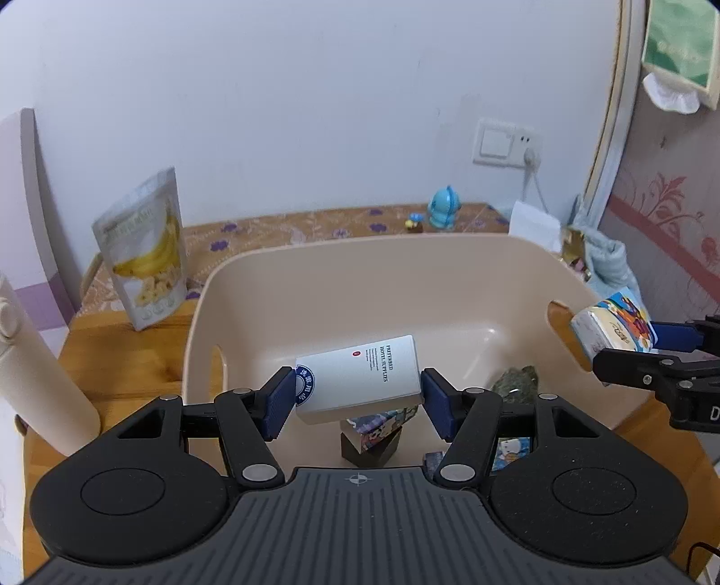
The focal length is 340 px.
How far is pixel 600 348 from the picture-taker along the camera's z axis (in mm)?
149

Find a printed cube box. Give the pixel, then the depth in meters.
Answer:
(375,434), 0.198 meters

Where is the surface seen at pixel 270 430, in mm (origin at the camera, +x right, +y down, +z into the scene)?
(-28, 44, 99)

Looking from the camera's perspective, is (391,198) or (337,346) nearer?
(337,346)

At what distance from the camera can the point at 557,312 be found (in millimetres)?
274

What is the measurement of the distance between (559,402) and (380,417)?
12.9cm

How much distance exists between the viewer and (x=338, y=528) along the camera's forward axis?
0.151ft

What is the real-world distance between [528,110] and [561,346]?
0.52m

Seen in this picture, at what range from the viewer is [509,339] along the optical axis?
0.34 m

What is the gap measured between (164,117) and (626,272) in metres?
0.89

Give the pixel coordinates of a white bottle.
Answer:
(36,364)

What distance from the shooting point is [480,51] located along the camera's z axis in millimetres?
442

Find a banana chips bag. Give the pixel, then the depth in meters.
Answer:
(146, 250), 0.299 meters

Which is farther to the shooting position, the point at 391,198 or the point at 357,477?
the point at 391,198

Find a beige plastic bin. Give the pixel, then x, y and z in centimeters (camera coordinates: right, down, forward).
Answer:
[343, 273], at (-1.3, -1.7, 28.0)

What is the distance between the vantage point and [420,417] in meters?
0.27

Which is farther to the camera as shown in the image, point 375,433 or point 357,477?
point 375,433

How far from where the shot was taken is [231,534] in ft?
0.14

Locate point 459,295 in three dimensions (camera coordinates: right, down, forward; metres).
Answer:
(0.101, 0.002, 0.325)

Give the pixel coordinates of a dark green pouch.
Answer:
[515,384]

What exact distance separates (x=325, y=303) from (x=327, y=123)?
332 mm

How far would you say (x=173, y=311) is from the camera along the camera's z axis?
354mm
